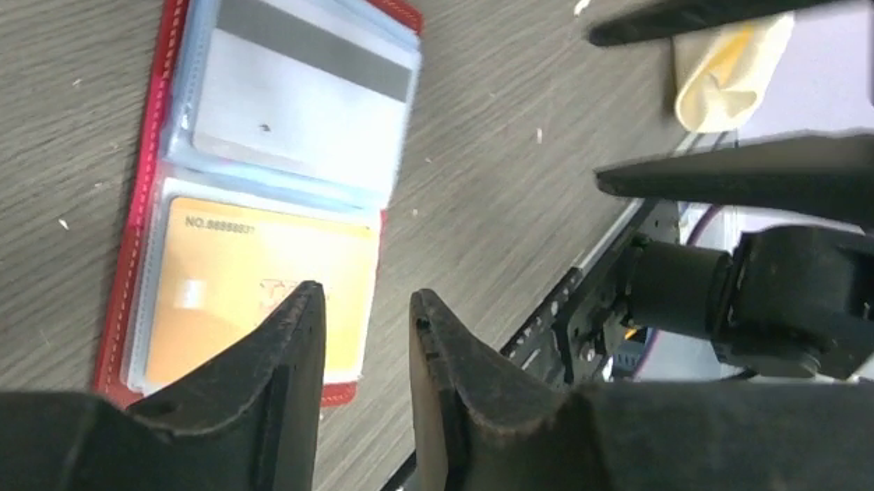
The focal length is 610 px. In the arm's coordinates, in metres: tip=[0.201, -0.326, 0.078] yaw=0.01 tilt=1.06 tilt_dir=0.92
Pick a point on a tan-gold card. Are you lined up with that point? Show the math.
Tan-gold card: at (245, 251)
Where the gripper would land if lowered straight down: (234, 268)
Gap right in the picture ≈ 0.003 m
Gap up in the picture ≈ 0.005 m
Picture right, in the arm's axes = (cos(yaw), sin(yaw)) = (cos(0.01), sin(0.01)) = (1.000, 0.010)
Picture up, in the arm's axes = (-sin(yaw), cos(yaw)) = (-0.010, 1.000)
Move = gap right × picture right + gap up × picture up = 0.003 × (1.000, 0.010) + 0.005 × (-0.010, 1.000) = (0.003, 0.005) m
Target = tip + move = (0.201, -0.326) + (0.003, 0.005) = (0.204, -0.321) m
Length of the move = √(0.003² + 0.005²) = 0.006 m
Lined up (within 0.02 m)? 0.006 < 0.02, so yes
